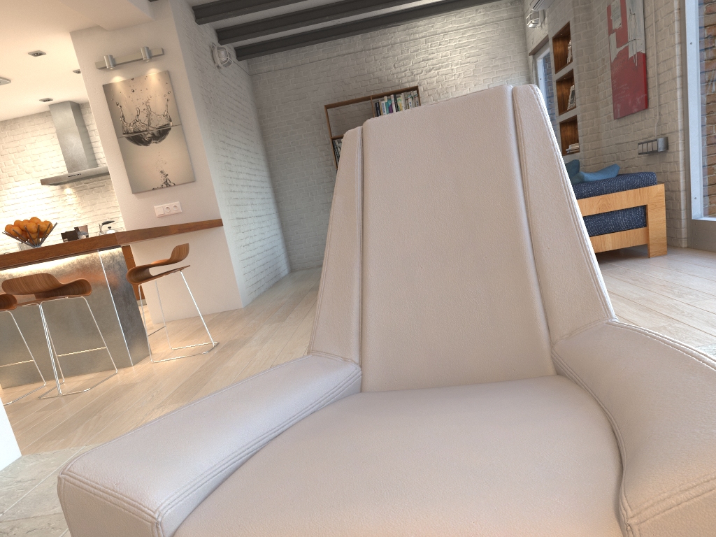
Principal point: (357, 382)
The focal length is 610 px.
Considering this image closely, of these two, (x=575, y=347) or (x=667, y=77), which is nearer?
(x=575, y=347)

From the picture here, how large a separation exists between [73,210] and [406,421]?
9.20 metres

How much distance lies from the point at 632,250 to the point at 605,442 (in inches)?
195

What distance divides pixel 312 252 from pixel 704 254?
6.06 metres

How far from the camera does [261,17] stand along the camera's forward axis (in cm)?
706

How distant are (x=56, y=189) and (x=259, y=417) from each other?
9.12 metres

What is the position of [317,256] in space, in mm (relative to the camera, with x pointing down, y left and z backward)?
(-1956, 625, -9475)

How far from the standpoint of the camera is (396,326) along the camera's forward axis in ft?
4.46

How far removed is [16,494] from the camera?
2338 mm

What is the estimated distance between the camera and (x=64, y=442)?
9.49ft

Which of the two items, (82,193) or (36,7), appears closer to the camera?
(36,7)

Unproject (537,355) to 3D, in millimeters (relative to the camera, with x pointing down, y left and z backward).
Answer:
(-54, -367, -1246)

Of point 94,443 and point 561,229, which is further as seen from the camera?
point 94,443

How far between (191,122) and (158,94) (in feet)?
1.27

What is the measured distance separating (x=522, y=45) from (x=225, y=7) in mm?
4337

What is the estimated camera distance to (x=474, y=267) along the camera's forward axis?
1298mm

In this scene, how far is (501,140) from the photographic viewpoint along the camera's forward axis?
1.28 meters

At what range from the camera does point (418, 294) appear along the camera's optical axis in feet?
4.41

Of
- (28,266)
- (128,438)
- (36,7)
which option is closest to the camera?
(128,438)

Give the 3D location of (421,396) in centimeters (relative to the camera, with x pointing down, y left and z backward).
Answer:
(3, -13, -125)

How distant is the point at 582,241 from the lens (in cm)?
121

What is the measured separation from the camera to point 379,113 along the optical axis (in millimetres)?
8532

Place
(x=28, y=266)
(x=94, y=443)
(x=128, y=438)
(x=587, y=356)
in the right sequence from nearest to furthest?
(x=128, y=438)
(x=587, y=356)
(x=94, y=443)
(x=28, y=266)
